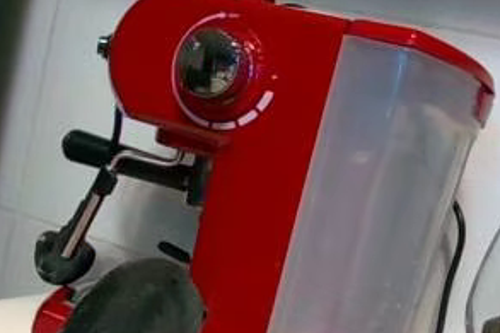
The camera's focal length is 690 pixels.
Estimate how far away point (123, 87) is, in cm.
47.5
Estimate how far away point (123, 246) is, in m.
0.746
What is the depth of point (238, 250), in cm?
45.0
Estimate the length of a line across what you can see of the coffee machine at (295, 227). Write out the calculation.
Real size: about 35.8 cm
Edge pixels: (65, 156), (453, 276)
Size in the image = sqrt((453 - 65)^2 + (276 - 156)^2) = 406 px
